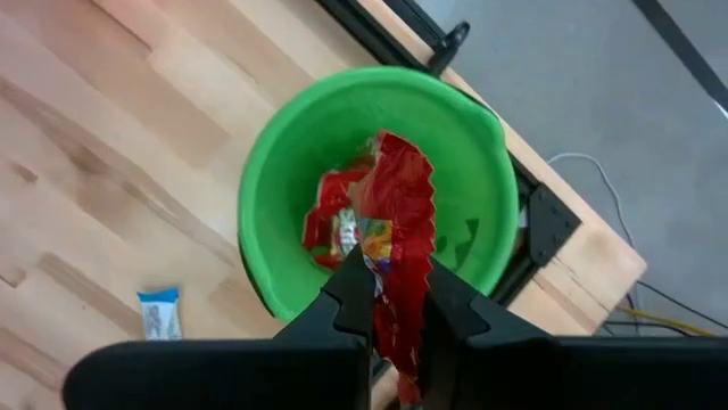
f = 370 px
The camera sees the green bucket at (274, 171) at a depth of 23.2 cm.
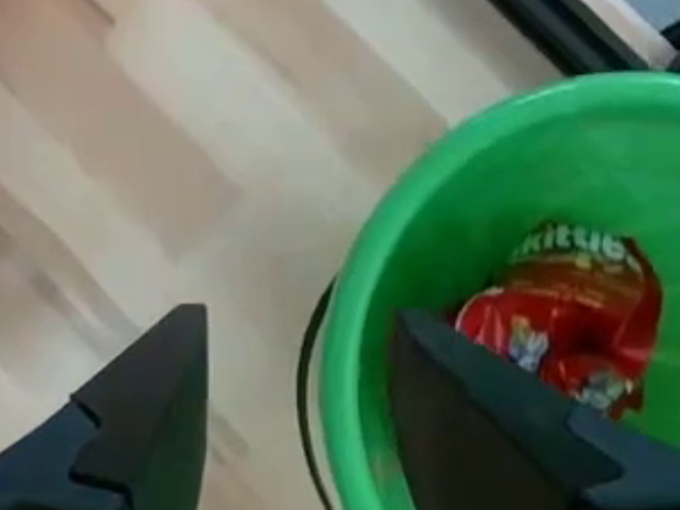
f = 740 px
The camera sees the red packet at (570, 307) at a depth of 27.2 cm.
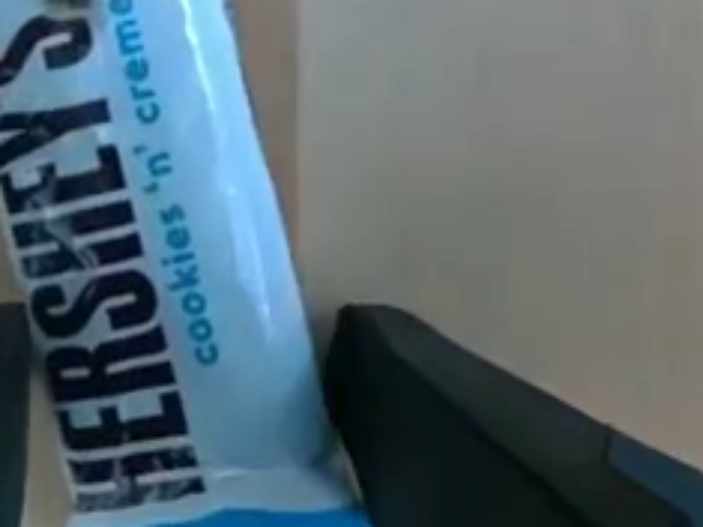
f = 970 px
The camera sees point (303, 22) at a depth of 10.3 cm.
